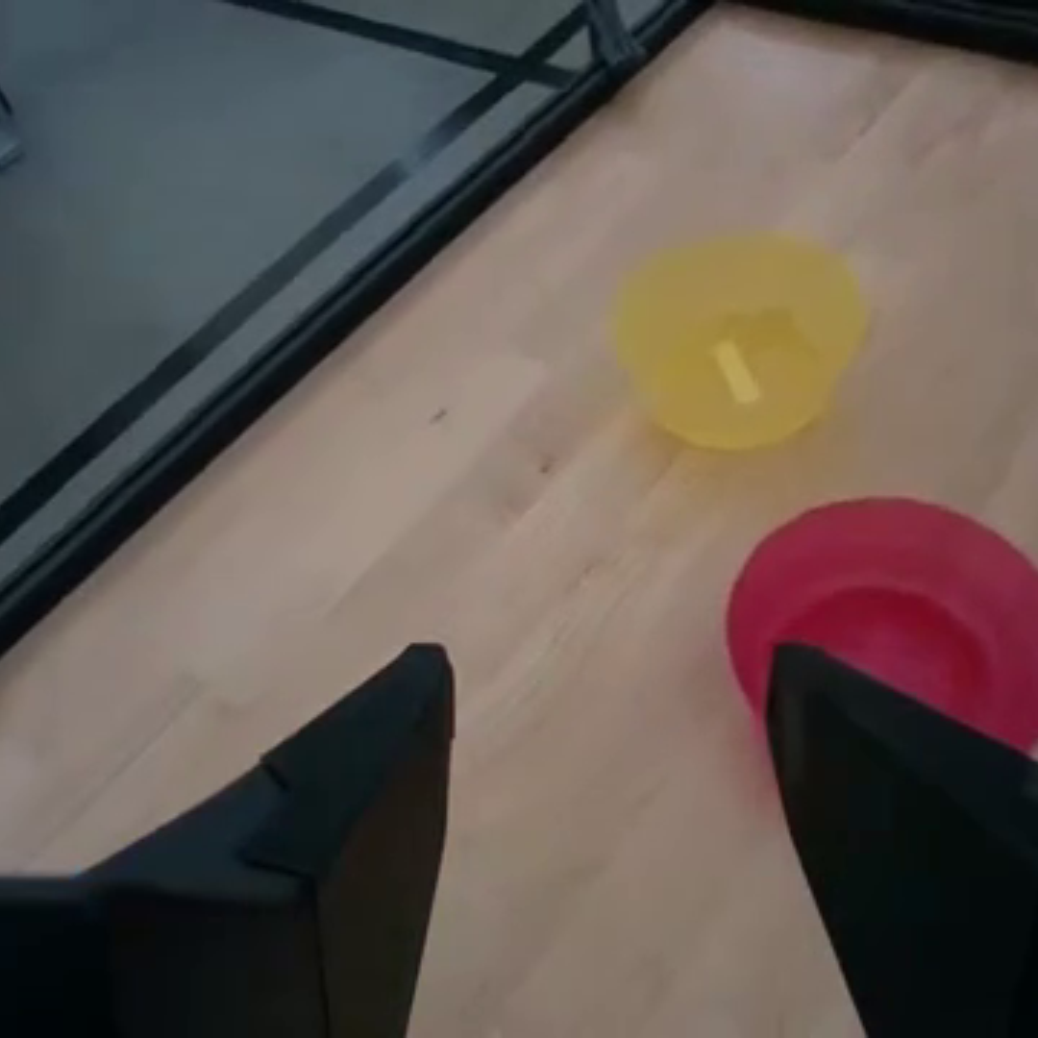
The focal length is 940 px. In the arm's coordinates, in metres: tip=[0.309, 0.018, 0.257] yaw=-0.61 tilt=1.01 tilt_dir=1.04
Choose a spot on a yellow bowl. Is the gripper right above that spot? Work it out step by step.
Yellow bowl: at (742, 341)
Spot straight below the gripper: below the picture
Offset right in the picture: about 0.069 m
Offset up in the picture: about 0.327 m
Picture right, in the arm's axes = (cos(yaw), sin(yaw)) = (cos(-0.61), sin(-0.61)) = (0.820, -0.573)
Picture up, in the arm's axes = (-sin(yaw), cos(yaw)) = (0.573, 0.820)
Move = offset right * picture right + offset up * picture up = 0.069 * (0.820, -0.573) + 0.327 * (0.573, 0.820) = (0.244, 0.229) m
Target = tip + move = (0.309, 0.018) + (0.244, 0.229) = (0.553, 0.247) m
Length of the move = sqrt(0.244^2 + 0.229^2) = 0.335 m
Lined up (within 0.02 m)? 0.335 >= 0.02, so no
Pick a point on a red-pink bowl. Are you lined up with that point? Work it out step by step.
Red-pink bowl: at (901, 612)
Spot straight below the gripper: below the picture
Offset right in the picture: about 0.113 m
Offset up in the picture: about 0.158 m
Picture right, in the arm's axes = (cos(yaw), sin(yaw)) = (cos(-0.61), sin(-0.61)) = (0.820, -0.573)
Picture up, in the arm's axes = (-sin(yaw), cos(yaw)) = (0.573, 0.820)
Move = offset right * picture right + offset up * picture up = 0.113 * (0.820, -0.573) + 0.158 * (0.573, 0.820) = (0.183, 0.065) m
Target = tip + move = (0.309, 0.018) + (0.183, 0.065) = (0.492, 0.083) m
Length of the move = sqrt(0.183^2 + 0.065^2) = 0.194 m
Lined up (within 0.02 m)? 0.194 >= 0.02, so no
